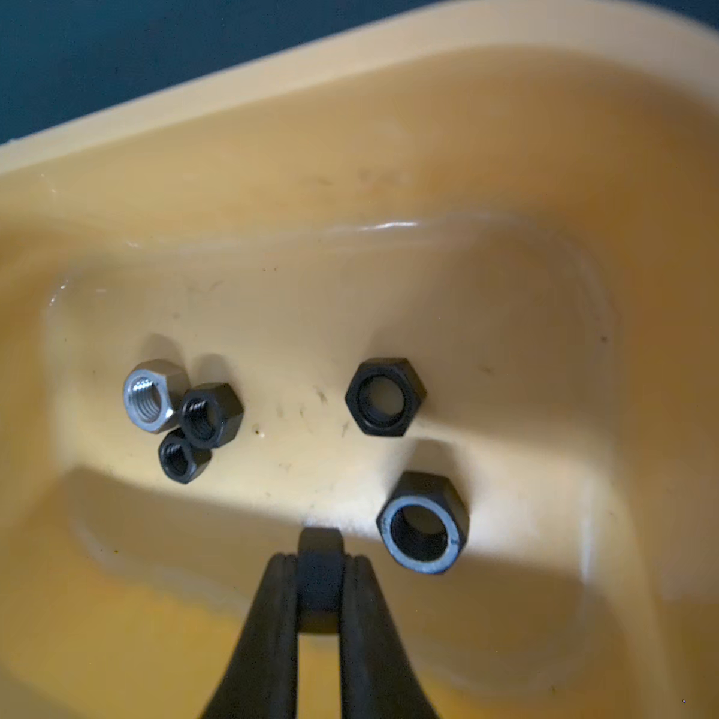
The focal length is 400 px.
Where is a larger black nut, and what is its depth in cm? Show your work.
Location: (423, 517)
Edges: (401, 564), (450, 481)
Size in pixels = √((450 − 401)² + (564 − 481)²) = 96 px
True size ≈ 2.7 cm
Depth = focal length × true size ÷ size in pixels = 400 × 2.7 ÷ 96 = 11.2 cm
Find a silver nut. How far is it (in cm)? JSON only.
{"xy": [156, 385], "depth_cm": 15.3}
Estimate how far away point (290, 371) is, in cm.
14.3
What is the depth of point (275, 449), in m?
0.148
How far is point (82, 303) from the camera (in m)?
0.180
